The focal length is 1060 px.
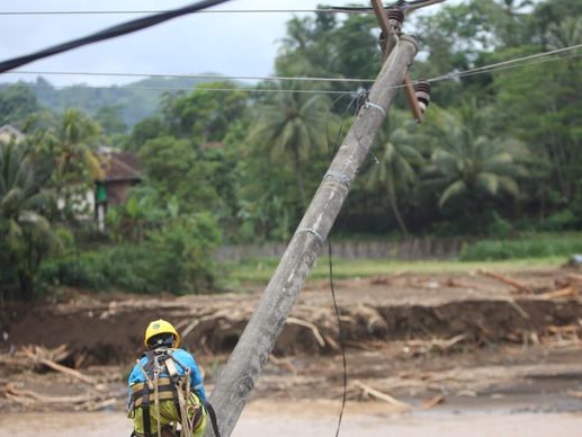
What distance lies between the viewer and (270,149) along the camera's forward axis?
229 feet

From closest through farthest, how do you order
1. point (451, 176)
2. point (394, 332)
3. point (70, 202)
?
1. point (394, 332)
2. point (70, 202)
3. point (451, 176)

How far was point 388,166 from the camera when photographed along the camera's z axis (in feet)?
210

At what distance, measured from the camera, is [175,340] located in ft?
23.4

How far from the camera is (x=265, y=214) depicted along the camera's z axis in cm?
6852

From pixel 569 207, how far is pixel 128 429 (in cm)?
4820

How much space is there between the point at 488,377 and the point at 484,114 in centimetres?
4056

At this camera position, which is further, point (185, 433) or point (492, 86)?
point (492, 86)

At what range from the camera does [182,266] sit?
4071 cm

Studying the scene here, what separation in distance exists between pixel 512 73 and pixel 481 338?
131 feet

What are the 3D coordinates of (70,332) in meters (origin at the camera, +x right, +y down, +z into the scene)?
(-6.94, 3.59, 33.52)

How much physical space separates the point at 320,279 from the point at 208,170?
21783 millimetres

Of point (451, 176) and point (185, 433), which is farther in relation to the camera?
point (451, 176)

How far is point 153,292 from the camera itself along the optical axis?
40.3m

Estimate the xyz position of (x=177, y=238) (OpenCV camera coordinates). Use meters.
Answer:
(-4.32, 0.75, 40.37)

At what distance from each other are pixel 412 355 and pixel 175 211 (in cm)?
1753

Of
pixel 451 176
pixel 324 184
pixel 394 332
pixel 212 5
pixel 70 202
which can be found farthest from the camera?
pixel 451 176

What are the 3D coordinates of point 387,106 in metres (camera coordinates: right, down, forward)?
(0.77, -0.89, 8.36)

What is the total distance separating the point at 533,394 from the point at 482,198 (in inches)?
1670

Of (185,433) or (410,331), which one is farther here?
(410,331)

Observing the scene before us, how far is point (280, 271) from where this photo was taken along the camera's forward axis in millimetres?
7678

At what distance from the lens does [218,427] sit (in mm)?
7242

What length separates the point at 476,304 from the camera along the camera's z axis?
33.6m
